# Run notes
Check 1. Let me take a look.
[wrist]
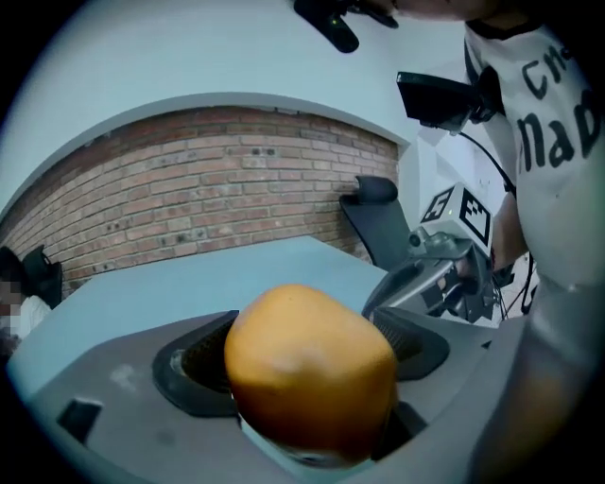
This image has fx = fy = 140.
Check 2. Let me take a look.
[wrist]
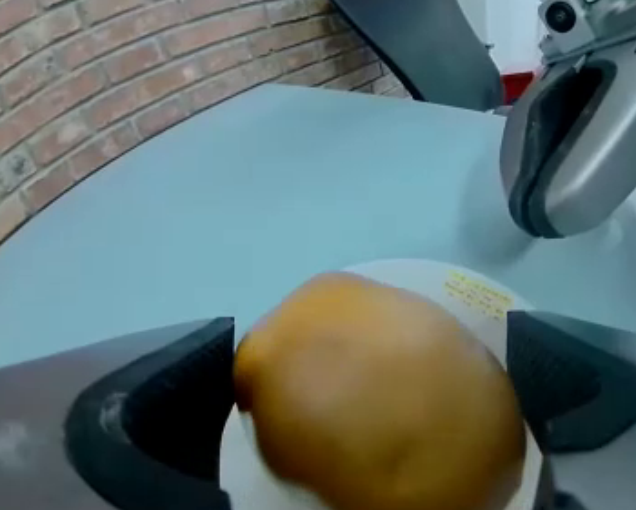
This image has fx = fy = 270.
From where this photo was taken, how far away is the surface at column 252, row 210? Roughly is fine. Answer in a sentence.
The depth is 24 cm.
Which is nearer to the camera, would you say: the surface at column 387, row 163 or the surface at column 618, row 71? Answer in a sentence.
The surface at column 618, row 71 is in front.
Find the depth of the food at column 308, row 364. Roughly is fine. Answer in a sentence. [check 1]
I'd estimate 5 cm.
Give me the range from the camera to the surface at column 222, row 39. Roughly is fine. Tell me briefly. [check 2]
Roughly 46 cm.
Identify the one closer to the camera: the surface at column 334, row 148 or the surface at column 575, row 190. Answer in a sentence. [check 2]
I'd say the surface at column 575, row 190.
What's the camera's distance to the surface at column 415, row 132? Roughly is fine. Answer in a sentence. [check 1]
I'd estimate 79 cm.
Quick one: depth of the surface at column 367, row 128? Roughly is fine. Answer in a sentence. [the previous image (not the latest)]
The depth is 72 cm.
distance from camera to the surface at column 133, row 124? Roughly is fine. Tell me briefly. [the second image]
Depth: 45 cm.
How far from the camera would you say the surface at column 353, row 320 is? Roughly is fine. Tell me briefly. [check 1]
About 7 cm.
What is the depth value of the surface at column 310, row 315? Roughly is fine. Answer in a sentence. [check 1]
It's about 7 cm away.
